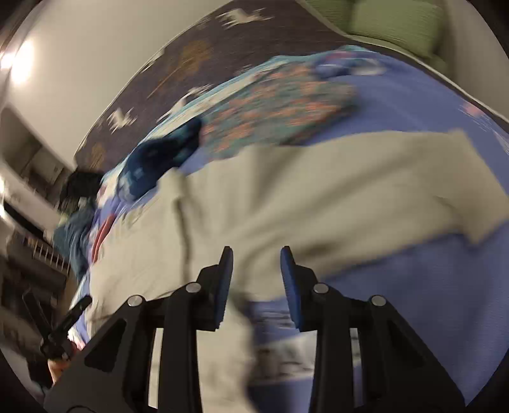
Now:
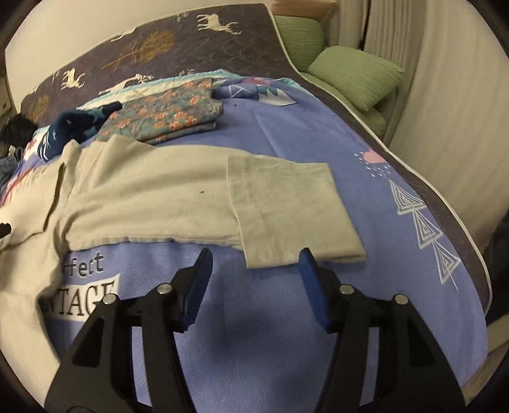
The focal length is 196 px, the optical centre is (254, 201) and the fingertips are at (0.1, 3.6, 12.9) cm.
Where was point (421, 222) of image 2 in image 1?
out of view
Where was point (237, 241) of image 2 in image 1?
[456, 225]
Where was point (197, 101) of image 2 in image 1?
[316, 87]
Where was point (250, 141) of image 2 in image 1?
[391, 119]
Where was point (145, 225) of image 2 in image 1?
[367, 241]
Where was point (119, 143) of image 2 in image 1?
[263, 153]
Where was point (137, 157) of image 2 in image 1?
[290, 164]
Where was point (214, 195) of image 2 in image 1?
[414, 186]
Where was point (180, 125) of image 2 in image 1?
[324, 116]
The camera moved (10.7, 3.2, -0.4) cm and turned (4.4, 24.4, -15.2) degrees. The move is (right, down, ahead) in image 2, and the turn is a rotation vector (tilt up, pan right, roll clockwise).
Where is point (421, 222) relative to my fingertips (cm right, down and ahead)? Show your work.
Match in image 1: out of view, so can't triangulate
Estimated depth ≈ 21.5 cm
Right of the camera ≈ 25.2 cm
Down from the camera ≈ 3.1 cm
From the fingertips = (right, down, depth) - fingertips = (25.2, 3.1, 21.5) - (0.1, 3.6, 12.9) = (25.1, -0.5, 8.6) cm
Between the fingers? no
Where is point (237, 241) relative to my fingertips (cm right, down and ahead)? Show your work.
Match in image 1: (456, 225)
Lens distortion: too large to triangulate
Estimated depth ≈ 14.2 cm
Right of the camera = (x - centre x) × depth / focal length = (237 - 254) × 14.2 / 196 = -1.2 cm
Down from the camera = (y - centre y) × depth / focal length = (241 - 201) × 14.2 / 196 = 2.9 cm
From the fingertips = (right, down, depth) - fingertips = (-1.2, 2.9, 14.2) - (0.1, 3.6, 12.9) = (-1.3, -0.7, 1.3) cm
Between the fingers? maybe
